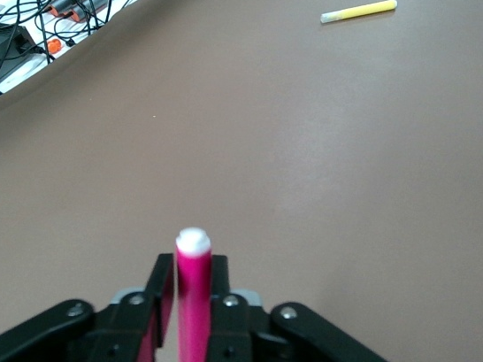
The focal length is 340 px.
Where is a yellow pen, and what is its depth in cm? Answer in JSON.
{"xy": [386, 5], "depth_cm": 59.5}
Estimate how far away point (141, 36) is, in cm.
67.9
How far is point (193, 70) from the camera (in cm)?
57.6
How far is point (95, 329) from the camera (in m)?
0.110
